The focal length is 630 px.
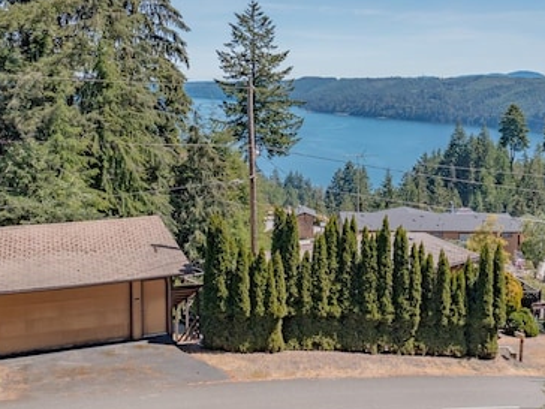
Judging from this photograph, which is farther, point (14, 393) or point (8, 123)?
point (8, 123)

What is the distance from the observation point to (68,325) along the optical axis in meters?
19.0

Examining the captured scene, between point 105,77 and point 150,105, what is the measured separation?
3309 millimetres

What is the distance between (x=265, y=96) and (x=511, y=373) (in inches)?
880

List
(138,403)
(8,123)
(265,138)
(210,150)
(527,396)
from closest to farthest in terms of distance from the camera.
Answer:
(138,403)
(527,396)
(8,123)
(210,150)
(265,138)

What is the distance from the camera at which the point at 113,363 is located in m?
17.8

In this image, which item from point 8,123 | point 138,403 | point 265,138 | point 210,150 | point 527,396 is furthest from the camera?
point 265,138

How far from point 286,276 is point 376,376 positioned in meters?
4.03

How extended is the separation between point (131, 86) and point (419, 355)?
17.2 meters

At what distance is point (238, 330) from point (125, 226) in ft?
17.3

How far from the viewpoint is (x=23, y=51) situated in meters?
25.6

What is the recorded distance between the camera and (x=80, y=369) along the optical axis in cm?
1719

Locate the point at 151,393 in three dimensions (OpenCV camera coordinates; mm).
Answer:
(-2986, 4655, 15682)

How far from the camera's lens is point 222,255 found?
19.2 metres

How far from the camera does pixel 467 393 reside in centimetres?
1737

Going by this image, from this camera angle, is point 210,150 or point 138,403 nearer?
point 138,403

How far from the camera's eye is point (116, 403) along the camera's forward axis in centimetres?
1481

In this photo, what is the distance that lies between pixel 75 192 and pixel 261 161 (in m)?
24.9

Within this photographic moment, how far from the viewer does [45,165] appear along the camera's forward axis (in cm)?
2440

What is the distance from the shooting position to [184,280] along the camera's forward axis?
2674 centimetres

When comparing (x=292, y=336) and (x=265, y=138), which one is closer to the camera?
(x=292, y=336)

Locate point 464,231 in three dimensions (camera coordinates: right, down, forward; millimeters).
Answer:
(19951, 2770, 66804)

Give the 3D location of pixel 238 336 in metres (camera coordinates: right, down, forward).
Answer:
(-1.05, 4.06, 19.63)
